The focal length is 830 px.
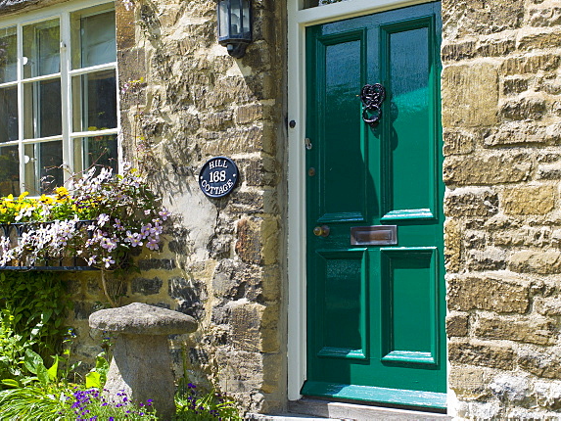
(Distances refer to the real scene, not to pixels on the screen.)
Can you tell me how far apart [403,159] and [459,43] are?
0.70m

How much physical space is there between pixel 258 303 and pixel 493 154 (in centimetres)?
155

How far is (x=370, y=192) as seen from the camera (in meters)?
4.41

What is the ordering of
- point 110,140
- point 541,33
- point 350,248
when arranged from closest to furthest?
point 541,33, point 350,248, point 110,140

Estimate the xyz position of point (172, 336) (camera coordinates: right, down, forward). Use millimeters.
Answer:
(-635, 743, 4912)

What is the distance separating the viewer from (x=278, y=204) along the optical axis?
181 inches

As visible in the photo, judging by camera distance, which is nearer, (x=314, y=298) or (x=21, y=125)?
(x=314, y=298)

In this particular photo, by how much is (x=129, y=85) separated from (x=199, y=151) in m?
0.70

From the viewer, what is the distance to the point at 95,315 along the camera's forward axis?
4524 millimetres

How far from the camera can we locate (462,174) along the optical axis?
12.7 feet

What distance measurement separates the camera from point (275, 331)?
456cm

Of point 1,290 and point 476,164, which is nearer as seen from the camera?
point 476,164

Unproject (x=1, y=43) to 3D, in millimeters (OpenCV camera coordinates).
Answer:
(-2046, -1225, 6153)

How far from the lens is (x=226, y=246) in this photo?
471cm

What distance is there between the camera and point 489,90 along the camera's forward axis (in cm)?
380

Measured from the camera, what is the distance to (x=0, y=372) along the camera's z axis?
5119mm

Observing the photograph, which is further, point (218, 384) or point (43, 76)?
point (43, 76)

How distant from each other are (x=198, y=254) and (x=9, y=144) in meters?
2.01

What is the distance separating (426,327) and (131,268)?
1884 mm

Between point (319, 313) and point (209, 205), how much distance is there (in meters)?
0.90

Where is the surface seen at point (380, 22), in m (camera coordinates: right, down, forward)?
(0.54, -1.01, 4.42)

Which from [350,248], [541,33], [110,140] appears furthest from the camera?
[110,140]

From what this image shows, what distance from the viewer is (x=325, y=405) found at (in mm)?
4466
